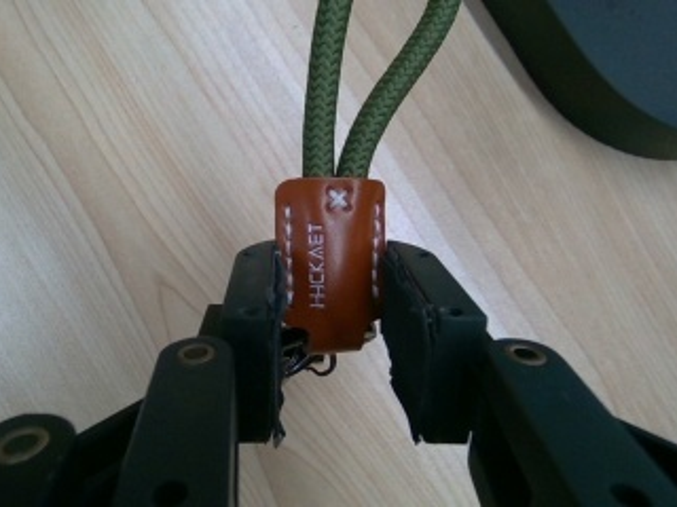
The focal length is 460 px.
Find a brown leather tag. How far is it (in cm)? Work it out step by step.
Pixel: (328, 208)
Endpoints: (330, 178), (330, 351)
Size in pixels = 351 − 178 = 173 px
True size ≈ 3.6 cm
Distance from the camera = focal length × true size / size in pixels = 460 × 3.6 / 173 = 9.6 cm
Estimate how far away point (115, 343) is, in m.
0.184
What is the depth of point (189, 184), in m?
0.190
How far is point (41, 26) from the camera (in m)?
0.190
